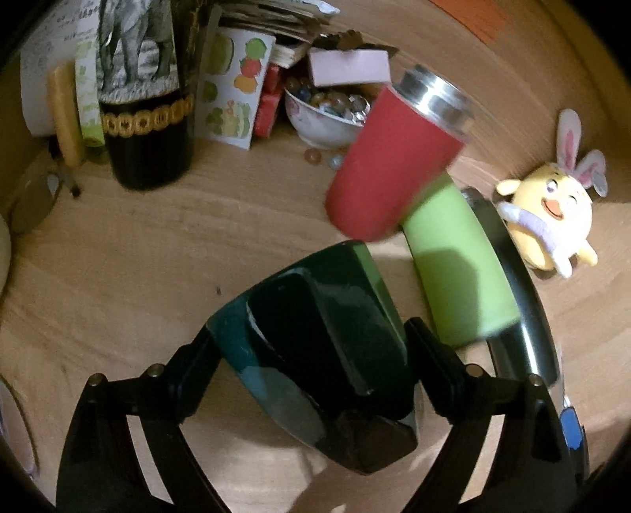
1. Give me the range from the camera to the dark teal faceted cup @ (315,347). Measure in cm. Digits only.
7.4
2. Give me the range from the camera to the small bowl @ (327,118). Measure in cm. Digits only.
18.5
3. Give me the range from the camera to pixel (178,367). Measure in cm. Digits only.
7.1
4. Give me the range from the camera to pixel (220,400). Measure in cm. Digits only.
9.9
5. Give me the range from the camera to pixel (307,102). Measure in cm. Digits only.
18.6
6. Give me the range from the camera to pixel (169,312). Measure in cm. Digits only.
11.2
